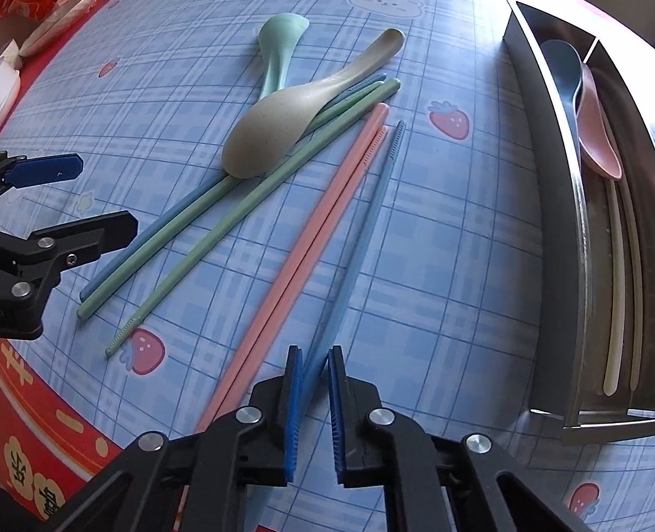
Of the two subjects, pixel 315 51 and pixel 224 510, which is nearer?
pixel 224 510

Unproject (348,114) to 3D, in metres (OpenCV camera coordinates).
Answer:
(0.012, -0.082, 0.158)

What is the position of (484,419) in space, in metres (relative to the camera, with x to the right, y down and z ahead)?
(0.071, 0.067, 0.117)

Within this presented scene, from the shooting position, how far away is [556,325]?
108mm

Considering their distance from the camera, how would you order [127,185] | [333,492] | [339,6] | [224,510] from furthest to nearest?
[339,6]
[127,185]
[333,492]
[224,510]

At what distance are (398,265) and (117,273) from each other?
0.478 feet

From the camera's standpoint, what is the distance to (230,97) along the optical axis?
0.589ft

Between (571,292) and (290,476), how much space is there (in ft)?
0.385

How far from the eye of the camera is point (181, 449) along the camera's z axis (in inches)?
2.67

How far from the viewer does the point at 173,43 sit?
21.3 centimetres

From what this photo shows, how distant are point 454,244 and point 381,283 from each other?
0.040m

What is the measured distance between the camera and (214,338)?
0.138 meters

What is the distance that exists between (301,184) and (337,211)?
0.025 metres

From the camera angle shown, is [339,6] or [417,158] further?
[339,6]

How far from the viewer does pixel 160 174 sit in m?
0.167

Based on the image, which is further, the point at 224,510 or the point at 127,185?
the point at 127,185

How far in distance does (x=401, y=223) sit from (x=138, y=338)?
14.4 cm

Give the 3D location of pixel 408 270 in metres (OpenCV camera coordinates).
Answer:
(0.036, 0.002, 0.139)

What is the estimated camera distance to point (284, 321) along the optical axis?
5.39 inches

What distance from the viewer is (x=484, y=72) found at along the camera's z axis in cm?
17.1

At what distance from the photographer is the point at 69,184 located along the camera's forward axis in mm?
178

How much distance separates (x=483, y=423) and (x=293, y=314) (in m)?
0.100

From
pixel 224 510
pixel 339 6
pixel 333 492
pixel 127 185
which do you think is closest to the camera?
pixel 224 510
